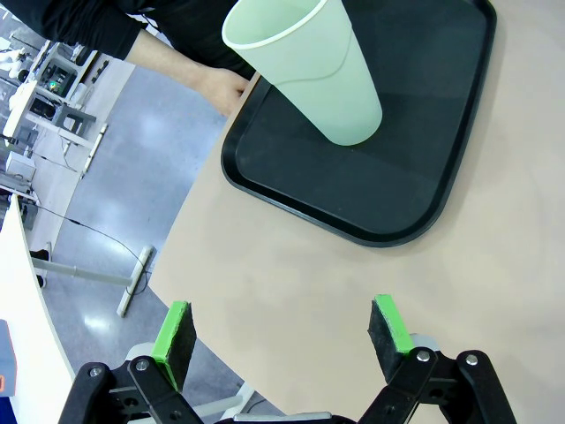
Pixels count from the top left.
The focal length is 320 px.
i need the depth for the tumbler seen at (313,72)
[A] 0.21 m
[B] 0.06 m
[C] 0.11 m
[A]

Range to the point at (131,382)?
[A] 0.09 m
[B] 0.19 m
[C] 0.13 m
[A]

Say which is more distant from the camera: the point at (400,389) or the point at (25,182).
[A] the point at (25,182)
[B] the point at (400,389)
[A]

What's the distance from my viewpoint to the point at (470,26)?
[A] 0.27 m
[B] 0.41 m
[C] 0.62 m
[A]

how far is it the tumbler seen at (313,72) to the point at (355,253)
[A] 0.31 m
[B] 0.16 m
[B]

